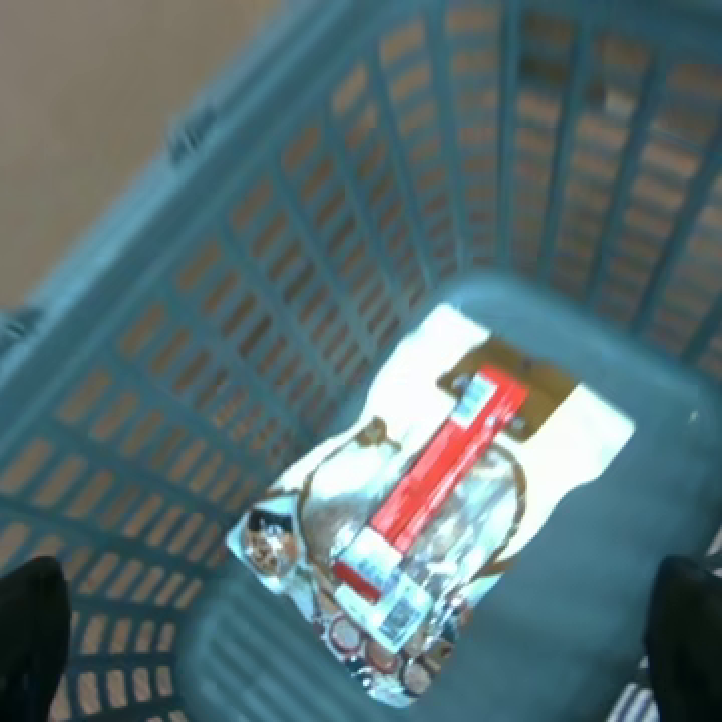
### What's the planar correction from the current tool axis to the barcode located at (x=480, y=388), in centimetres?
right 8.7 / down 13.0

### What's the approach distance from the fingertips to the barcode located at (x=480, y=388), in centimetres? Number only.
30.4

